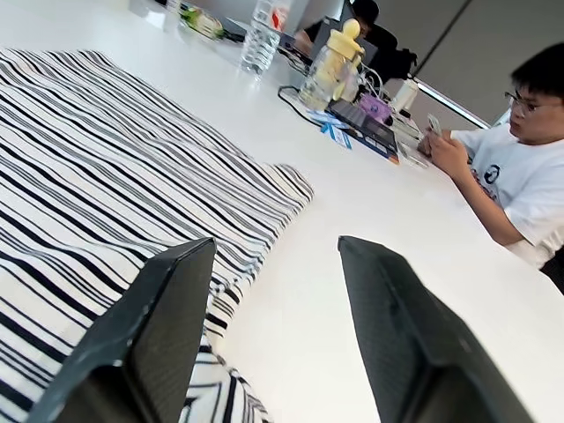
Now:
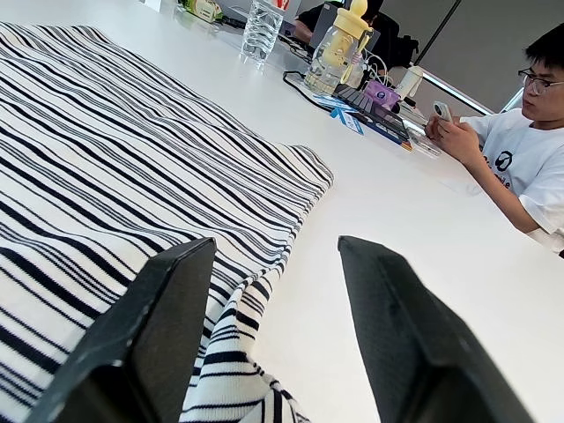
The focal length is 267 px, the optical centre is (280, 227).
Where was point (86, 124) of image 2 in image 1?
[89, 148]
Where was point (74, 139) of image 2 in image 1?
[77, 163]
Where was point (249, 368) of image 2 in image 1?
[211, 358]
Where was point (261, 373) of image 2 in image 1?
[222, 363]
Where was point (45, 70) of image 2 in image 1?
[53, 96]
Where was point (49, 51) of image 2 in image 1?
[57, 77]
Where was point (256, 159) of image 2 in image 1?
[241, 177]
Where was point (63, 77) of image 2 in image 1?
[69, 104]
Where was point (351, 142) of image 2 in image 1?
[338, 157]
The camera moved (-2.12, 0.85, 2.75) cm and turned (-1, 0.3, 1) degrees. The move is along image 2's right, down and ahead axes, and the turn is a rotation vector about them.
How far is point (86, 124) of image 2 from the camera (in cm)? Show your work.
Same point in image 1: (89, 148)
Lens distortion: small
With the camera's turn undone = (89, 148) rotated by (1, -0.3, -1) degrees = (84, 146)
Disparity in y = 146 - 124 = 22 px
Pixels from centre = 146 - 227 = -81 px
Depth = (focal length * move down - pixels from centre * move ahead) / disparity = (267 * 0.85 - (-81) * 2.75) / 22 = (226.95 - (-222.75)) / 22 = 449.7 / 22 = 20.4 cm
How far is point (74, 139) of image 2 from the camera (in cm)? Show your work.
Same point in image 1: (77, 163)
Lens distortion: small
With the camera's turn undone = (77, 163) rotated by (1, -0.3, -1) degrees = (73, 161)
Disparity in y = 161 - 139 = 22 px
Pixels from centre = 161 - 227 = -66 px
Depth = (focal length * move down - pixels from centre * move ahead) / disparity = (267 * 0.85 - (-66) * 2.75) / 22 = (226.95 - (-181.5)) / 22 = 408.45 / 22 = 18.6 cm
